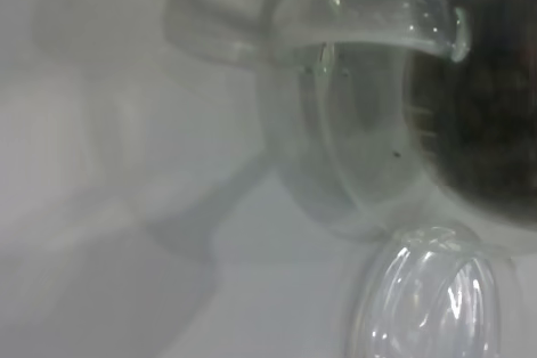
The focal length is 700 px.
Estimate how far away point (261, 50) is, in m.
0.200
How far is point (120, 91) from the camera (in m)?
0.166
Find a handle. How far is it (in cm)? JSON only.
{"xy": [383, 14], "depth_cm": 16.2}
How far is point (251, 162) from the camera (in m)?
0.198
